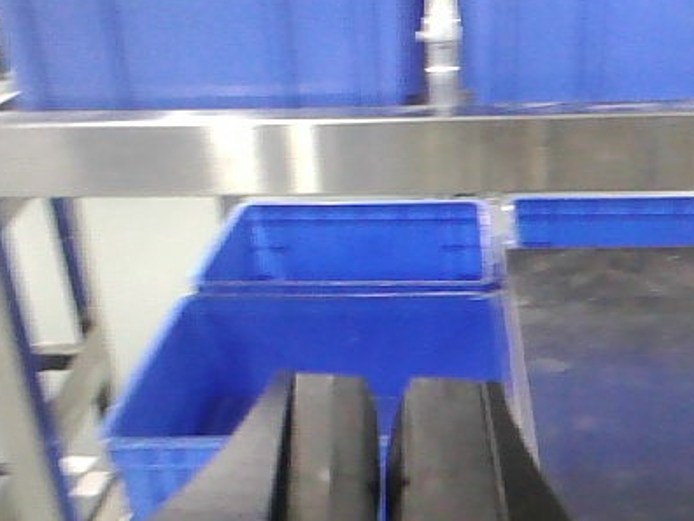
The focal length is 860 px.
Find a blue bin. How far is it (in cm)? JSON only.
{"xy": [219, 346], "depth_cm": 115.6}
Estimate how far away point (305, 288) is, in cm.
113.1
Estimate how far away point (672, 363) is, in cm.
50.1
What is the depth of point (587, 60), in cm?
68.7
